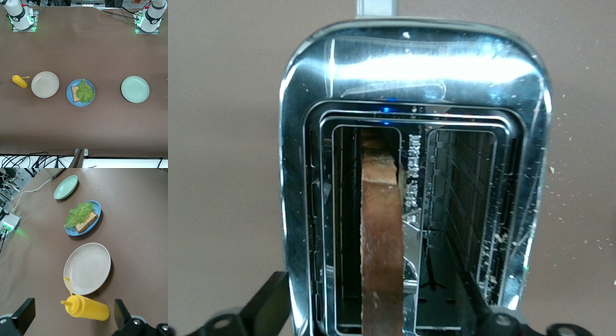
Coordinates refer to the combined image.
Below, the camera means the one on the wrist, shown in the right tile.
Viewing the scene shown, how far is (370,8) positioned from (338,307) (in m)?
0.189

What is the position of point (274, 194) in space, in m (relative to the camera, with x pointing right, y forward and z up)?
(-0.139, 0.366, -0.031)

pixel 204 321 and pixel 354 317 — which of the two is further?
pixel 204 321

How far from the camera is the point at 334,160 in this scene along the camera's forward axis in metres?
0.171

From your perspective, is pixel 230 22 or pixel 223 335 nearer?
pixel 223 335

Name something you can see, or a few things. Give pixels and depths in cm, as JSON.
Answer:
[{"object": "slice", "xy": [382, 231], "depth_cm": 13.5}]

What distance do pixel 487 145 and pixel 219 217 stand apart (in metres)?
0.339

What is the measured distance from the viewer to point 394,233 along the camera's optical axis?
135mm

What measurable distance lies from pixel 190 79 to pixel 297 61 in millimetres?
248

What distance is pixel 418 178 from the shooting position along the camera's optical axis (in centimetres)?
17.2

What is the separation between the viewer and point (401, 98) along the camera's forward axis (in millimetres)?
157

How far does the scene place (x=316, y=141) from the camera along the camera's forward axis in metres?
0.166

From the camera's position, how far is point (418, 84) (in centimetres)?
15.5

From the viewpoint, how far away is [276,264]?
393 mm

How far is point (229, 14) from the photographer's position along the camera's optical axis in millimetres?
312

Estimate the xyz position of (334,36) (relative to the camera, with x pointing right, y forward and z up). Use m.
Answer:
(-0.029, 0.151, 0.065)

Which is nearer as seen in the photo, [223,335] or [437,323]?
[223,335]

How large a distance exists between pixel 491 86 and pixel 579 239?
1.054 feet
